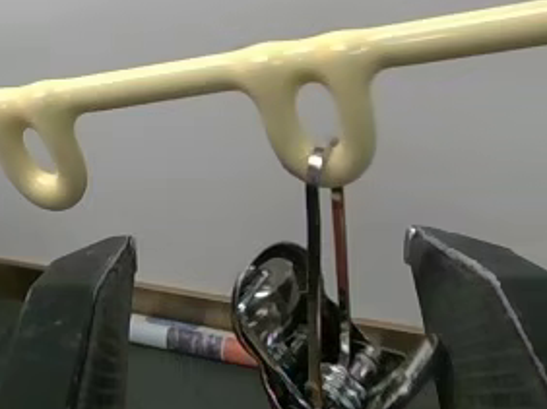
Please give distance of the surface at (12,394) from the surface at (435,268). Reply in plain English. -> The real-world distance between the surface at (12,394) and the surface at (435,268) is approximately 0.05 m.
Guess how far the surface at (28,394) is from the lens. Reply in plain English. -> The distance from the camera to the surface at (28,394) is 0.07 m.
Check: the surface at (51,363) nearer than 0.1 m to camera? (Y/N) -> Y
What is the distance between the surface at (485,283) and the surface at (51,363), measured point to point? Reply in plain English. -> Straight-line distance, the surface at (485,283) to the surface at (51,363): 0.05 m.
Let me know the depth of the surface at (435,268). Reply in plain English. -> The surface at (435,268) is at a depth of 0.10 m.
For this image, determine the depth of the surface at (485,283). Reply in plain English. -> The surface at (485,283) is at a depth of 0.08 m.
